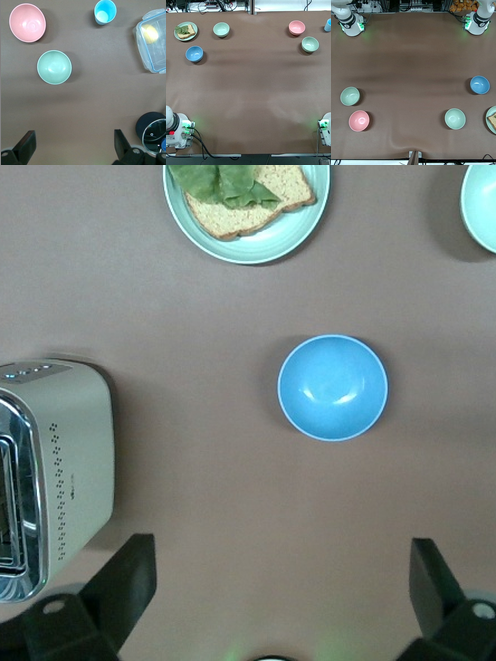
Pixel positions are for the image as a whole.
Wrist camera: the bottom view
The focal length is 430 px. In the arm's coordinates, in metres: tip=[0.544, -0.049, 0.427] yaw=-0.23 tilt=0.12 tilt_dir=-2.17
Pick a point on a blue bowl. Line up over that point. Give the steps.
Blue bowl: pixel (333, 388)
Spot straight below the gripper: (316, 381)
Error right in the picture ≈ 0.023 m
Error up in the picture ≈ -0.010 m
Picture right, in the arm's axes = (cos(yaw), sin(yaw)) = (cos(-0.23), sin(-0.23)) = (0.974, -0.228)
Picture up, in the arm's axes = (-sin(yaw), cos(yaw)) = (0.228, 0.974)
Move = error right * picture right + error up * picture up = 0.023 * (0.974, -0.228) + (-0.010) * (0.228, 0.974) = (0.020, -0.015) m
Target = tip + move = (0.544, -0.049) + (0.020, -0.015) = (0.564, -0.064) m
Length of the move = sqrt(0.020^2 + (-0.015)^2) = 0.025 m
Lined up to begin with (within 0.02 m)? 0.025 >= 0.02, so no
